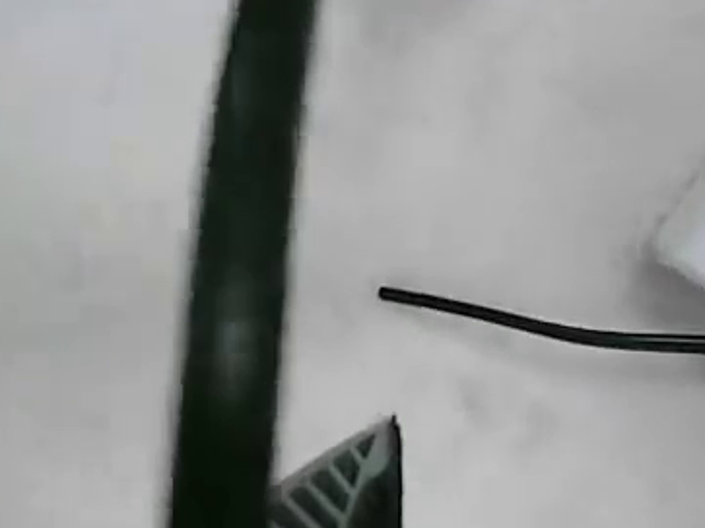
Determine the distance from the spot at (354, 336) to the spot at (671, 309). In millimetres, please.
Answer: 71 mm
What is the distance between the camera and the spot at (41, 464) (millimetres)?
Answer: 224 mm
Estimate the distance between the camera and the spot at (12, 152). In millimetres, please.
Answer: 192 mm
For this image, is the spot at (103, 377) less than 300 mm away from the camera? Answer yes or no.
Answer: yes
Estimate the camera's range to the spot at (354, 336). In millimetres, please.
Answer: 201 mm
